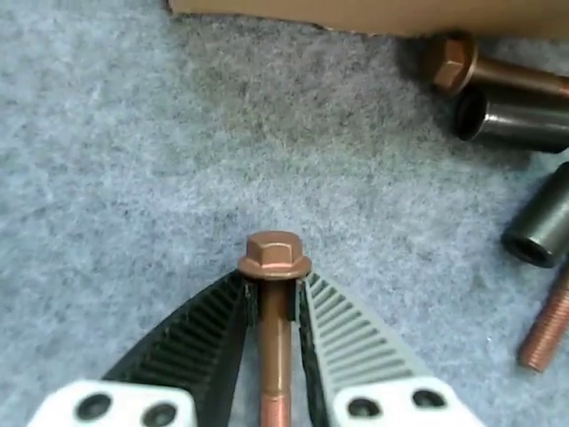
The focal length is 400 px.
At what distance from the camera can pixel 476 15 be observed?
121 mm

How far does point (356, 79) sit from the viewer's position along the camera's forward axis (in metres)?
0.130

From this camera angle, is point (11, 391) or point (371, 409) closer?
point (371, 409)

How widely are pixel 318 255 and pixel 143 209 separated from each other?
55mm

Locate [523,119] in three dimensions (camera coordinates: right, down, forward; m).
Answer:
(0.073, -0.029, 0.123)

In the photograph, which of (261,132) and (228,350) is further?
(261,132)

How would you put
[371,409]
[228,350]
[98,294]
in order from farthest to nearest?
[98,294], [228,350], [371,409]

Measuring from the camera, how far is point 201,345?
91 mm

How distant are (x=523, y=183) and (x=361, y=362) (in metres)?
0.094

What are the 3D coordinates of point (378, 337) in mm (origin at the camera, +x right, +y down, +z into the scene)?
(22, 28, 92)

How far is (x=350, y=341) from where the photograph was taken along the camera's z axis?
0.301ft

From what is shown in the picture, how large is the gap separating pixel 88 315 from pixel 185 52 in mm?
82

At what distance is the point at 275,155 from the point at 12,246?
7.9cm

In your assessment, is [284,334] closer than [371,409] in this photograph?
No

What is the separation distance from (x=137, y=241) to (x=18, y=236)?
0.032 metres

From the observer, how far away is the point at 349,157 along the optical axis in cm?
12.9

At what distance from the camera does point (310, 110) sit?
0.417 ft

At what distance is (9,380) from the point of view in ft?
0.367

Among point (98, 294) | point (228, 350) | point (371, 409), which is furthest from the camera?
point (98, 294)

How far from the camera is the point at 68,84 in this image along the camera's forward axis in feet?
0.379

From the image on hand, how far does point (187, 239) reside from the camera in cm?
12.0

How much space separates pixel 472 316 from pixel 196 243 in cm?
9.4

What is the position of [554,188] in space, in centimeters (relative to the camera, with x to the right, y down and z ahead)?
(8.6, -0.8, 12.9)
